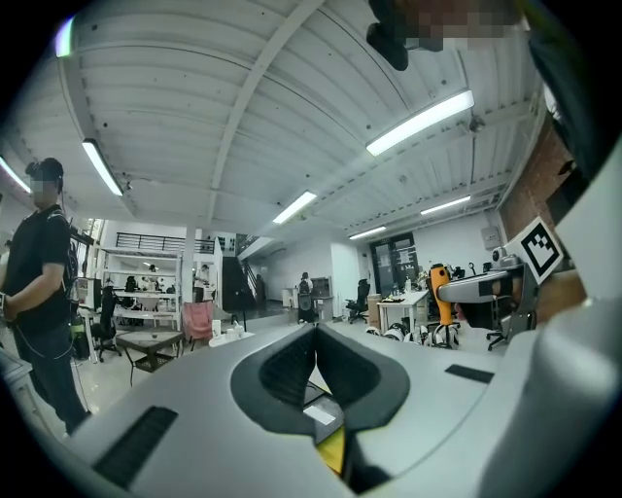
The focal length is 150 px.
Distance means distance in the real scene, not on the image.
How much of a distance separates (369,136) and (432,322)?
3.673 meters

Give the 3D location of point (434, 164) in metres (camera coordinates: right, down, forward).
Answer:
(2.076, -1.479, 1.898)

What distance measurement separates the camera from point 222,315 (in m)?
2.425

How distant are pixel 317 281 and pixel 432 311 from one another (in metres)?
3.192

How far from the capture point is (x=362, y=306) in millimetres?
3643

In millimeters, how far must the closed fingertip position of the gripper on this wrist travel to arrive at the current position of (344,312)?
4534

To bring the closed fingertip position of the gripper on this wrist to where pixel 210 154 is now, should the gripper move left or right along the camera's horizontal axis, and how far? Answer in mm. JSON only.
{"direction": "left", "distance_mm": 1399}

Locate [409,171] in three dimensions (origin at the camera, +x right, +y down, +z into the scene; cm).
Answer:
(168.9, -140.1, 215.8)

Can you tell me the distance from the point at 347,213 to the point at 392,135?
8.537ft

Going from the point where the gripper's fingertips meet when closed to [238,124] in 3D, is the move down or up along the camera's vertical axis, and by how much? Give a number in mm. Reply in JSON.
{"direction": "up", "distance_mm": 1455}

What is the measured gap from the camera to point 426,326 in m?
2.408

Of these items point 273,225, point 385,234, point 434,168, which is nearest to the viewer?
point 434,168

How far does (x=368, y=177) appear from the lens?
220.6 centimetres

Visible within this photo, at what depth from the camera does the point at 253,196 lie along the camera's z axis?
2.681 meters

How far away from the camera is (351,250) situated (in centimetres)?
488.7

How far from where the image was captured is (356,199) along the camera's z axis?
3.119 m

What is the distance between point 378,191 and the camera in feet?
9.162

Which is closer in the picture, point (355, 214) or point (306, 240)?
point (355, 214)

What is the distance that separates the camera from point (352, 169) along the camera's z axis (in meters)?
2.158

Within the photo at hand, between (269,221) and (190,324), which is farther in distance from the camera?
(269,221)

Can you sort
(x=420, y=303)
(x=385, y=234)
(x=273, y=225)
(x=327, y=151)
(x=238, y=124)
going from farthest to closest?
(x=385, y=234) → (x=273, y=225) → (x=420, y=303) → (x=327, y=151) → (x=238, y=124)

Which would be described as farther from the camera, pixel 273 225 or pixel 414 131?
pixel 273 225

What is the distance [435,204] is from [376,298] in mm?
2759

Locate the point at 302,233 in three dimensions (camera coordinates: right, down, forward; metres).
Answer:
(-0.363, -0.550, 4.751)

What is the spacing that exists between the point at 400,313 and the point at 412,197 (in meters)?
2.907

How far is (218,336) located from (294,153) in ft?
7.704

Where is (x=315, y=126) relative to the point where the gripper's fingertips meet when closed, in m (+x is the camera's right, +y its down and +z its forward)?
(0.009, -1.483, 1.298)
